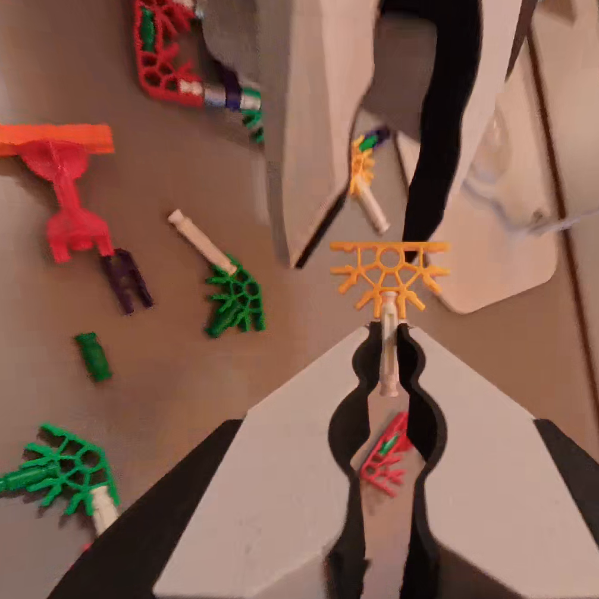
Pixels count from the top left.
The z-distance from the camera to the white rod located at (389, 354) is 13.5 cm.
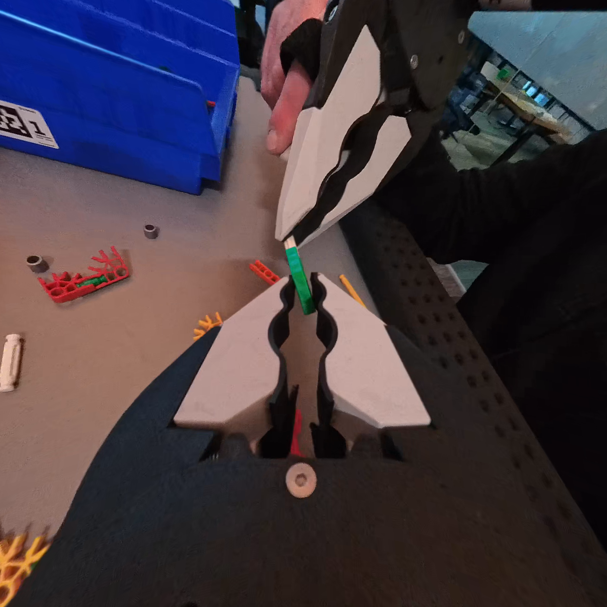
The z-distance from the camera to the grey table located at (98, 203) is 22.0 cm.
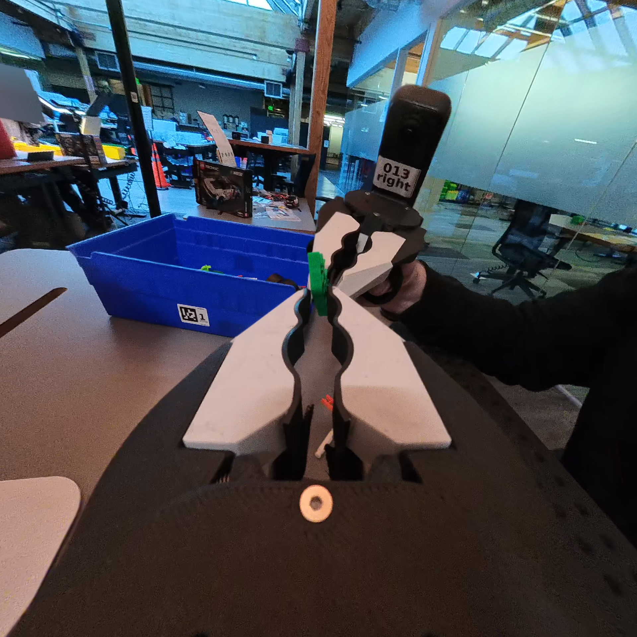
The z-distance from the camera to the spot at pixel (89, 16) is 461.2 cm.
